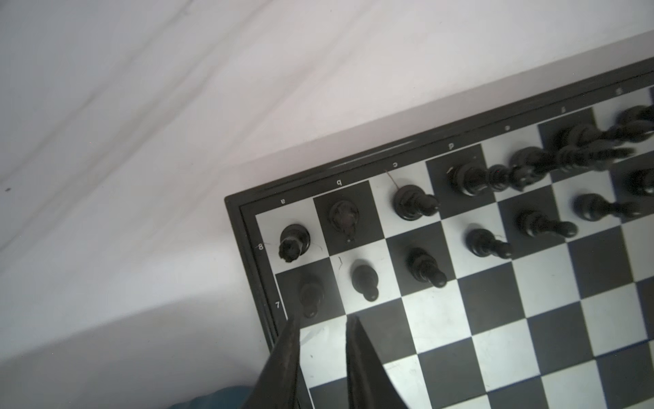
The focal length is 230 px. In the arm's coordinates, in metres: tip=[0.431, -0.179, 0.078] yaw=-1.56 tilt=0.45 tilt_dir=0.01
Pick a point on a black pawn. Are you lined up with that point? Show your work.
Black pawn: pixel (482, 243)
Where the gripper would land: (321, 287)
Gap right in the picture ~ 0.093 m
Gap up in the picture ~ 0.027 m
Picture right, in the arm's axes = (cos(yaw), sin(yaw)) = (cos(-1.56), sin(-1.56)) = (0.011, -1.000)
Picture up, in the arm's axes = (-sin(yaw), cos(yaw)) = (1.000, 0.011)
Move = gap right * picture right + gap up * picture up = 0.093 * (0.011, -1.000) + 0.027 * (1.000, 0.011) = (0.028, -0.093) m
New position = tip + move = (0.431, -0.179) + (0.028, -0.093) = (0.459, -0.272) m
Distance to move = sqrt(0.028**2 + (-0.093)**2) = 0.097 m
Lined up (within 0.02 m)? 0.097 >= 0.02, so no
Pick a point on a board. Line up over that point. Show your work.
Board: pixel (534, 331)
Where the gripper would land: (321, 287)
Gap right in the picture ~ 0.134 m
Gap up in the picture ~ -0.027 m
Picture right, in the arm's axes = (cos(yaw), sin(yaw)) = (cos(-1.56), sin(-1.56)) = (0.011, -1.000)
Picture up, in the arm's axes = (-sin(yaw), cos(yaw)) = (1.000, 0.011)
Move = gap right * picture right + gap up * picture up = 0.134 * (0.011, -1.000) + (-0.027) * (1.000, 0.011) = (-0.026, -0.134) m
New position = tip + move = (0.431, -0.179) + (-0.026, -0.134) = (0.405, -0.313) m
Distance to move = sqrt((-0.026)**2 + (-0.134)**2) = 0.136 m
Already lined up (within 0.02 m)? 0.136 >= 0.02, so no
